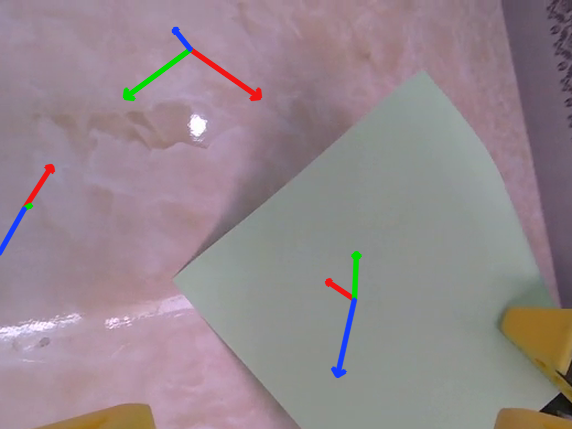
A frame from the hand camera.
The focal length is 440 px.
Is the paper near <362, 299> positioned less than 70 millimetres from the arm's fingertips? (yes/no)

No

